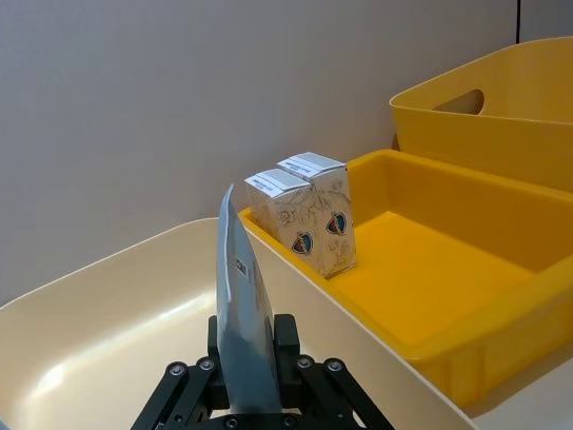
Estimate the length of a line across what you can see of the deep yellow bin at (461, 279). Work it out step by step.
Actual size ≈ 23.7 cm
Opposite edges: (352, 161), (566, 341)
Size in the image = √((566 − 352)² + (341 − 161)²) = 280 px
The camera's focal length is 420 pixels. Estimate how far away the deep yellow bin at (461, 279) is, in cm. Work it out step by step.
Distance from the camera = focal length × actual size / size in the image = 420 × 23.7 / 280 = 35.5 cm
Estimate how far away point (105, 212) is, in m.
0.365
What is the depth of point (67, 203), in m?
0.350
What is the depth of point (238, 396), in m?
0.147
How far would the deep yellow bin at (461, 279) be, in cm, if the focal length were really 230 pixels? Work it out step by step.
Distance from the camera = focal length × actual size / size in the image = 230 × 23.7 / 280 = 19.5 cm
